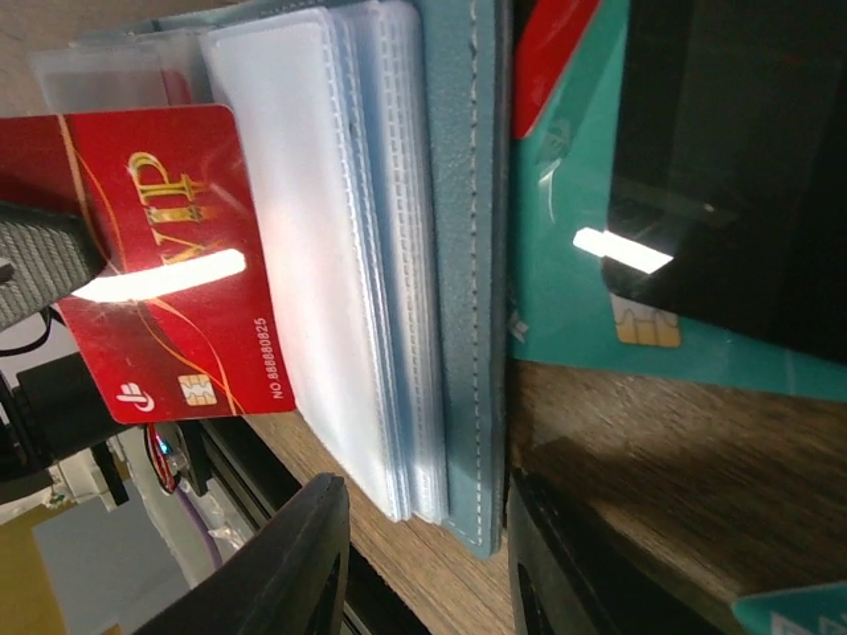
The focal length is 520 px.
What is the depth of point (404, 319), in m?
0.086
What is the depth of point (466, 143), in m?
0.070
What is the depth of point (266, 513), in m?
0.255
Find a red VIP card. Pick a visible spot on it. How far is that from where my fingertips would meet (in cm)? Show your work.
Where the fingertips would meet: pixel (429, 503), depth ~ 9.5 cm
Red VIP card: pixel (175, 331), depth ~ 13.2 cm
Ahead = object depth - fingertip depth = 13.2 - 9.5 = 3.7 cm
Right of the fingertips ~ -6.5 cm
Down from the fingertips ~ -3.1 cm
Total distance = sqrt(ahead**2 + right**2 + down**2) = sqrt(3.7**2 + (-6.5)**2 + (-3.1)**2) = 8.1 cm
